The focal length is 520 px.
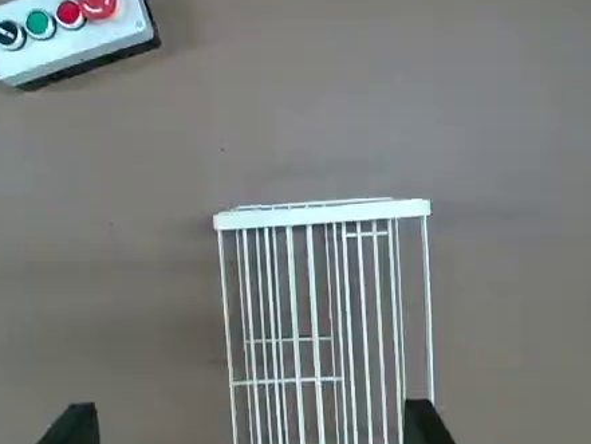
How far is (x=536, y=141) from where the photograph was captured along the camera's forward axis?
23.25 inches

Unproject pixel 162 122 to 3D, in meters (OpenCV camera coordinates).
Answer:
(-0.152, -0.113, 0.588)

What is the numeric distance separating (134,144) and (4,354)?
0.29 m

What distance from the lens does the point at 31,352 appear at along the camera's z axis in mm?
602

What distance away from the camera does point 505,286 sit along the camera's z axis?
1.970 feet

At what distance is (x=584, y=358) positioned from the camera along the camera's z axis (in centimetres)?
60.5

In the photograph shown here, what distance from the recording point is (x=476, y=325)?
60.3 cm

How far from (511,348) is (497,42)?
1.145 feet

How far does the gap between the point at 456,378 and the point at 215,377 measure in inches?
11.09

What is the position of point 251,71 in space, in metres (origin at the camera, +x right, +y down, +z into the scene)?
(-0.050, -0.170, 0.585)

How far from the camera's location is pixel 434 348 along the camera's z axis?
605 mm

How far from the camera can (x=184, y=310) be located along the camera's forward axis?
601mm

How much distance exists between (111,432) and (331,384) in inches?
10.52

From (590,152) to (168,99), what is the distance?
0.48 meters

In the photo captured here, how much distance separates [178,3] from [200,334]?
14.92 inches

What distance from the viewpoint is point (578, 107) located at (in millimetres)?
588

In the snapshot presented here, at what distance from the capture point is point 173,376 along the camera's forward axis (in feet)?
1.99

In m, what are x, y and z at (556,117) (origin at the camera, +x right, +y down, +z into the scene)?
(0.294, -0.118, 0.589)
